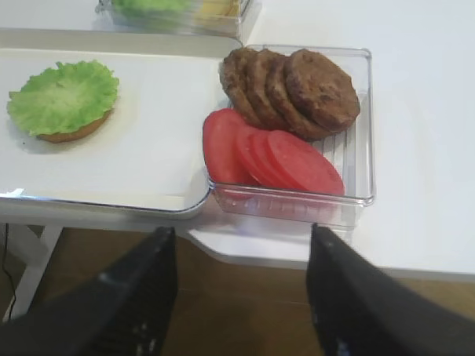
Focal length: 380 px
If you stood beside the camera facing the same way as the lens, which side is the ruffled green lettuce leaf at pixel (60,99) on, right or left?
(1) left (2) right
1
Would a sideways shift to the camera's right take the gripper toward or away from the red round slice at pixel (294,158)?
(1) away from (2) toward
2
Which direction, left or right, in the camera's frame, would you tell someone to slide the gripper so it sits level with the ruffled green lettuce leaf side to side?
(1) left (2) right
1
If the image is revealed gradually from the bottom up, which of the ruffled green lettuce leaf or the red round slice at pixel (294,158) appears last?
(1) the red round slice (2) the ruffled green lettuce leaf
2
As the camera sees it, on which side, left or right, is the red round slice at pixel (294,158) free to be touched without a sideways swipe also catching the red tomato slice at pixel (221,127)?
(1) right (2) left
1
